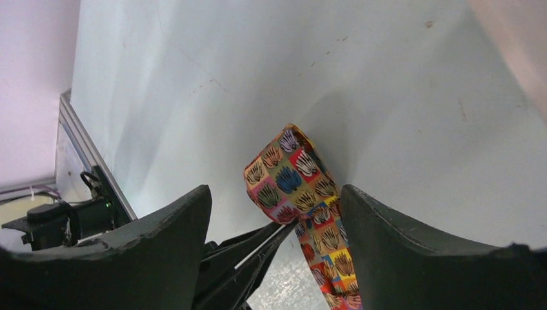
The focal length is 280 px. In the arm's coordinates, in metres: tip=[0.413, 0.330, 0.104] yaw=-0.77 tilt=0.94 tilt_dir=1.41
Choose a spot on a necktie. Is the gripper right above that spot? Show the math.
Necktie: at (293, 190)
Spot straight below the gripper: (349, 162)
Gap right in the image ≈ -0.023 m
Gap up in the image ≈ -0.017 m
Image right, in the arm's axes = (cos(yaw), sin(yaw)) = (cos(-0.77), sin(-0.77)) = (0.718, -0.696)
Image up, in the arm's axes = (-sin(yaw), cos(yaw)) = (0.696, 0.718)
Move = gap right × image right + gap up × image up = -0.023 × (0.718, -0.696) + (-0.017) × (0.696, 0.718) = (-0.028, 0.004) m
New position = tip + move = (0.413, 0.330) + (-0.028, 0.004) = (0.385, 0.334) m
Length of the move = √((-0.028)² + 0.004²) = 0.028 m
Lined up (within 0.02 m)? 0.028 ≥ 0.02, so no
